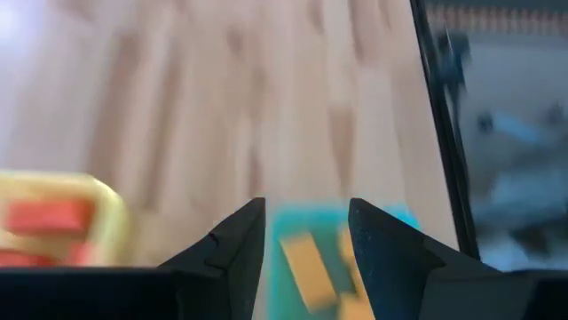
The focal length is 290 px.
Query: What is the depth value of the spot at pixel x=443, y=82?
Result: Roughly 37 centimeters.
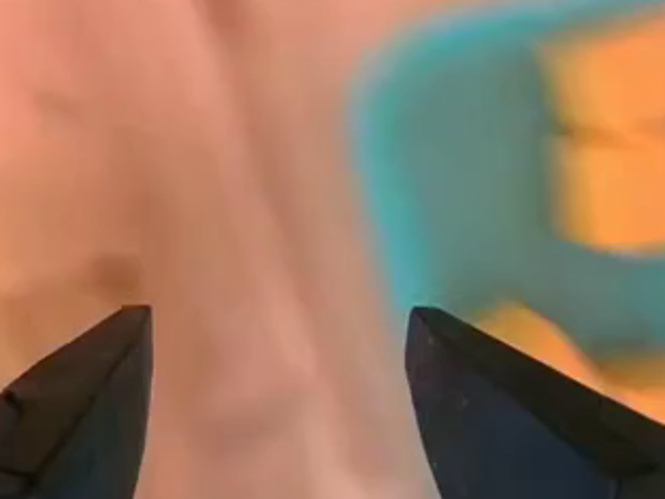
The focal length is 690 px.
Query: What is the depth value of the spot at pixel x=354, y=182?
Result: Roughly 22 centimeters.
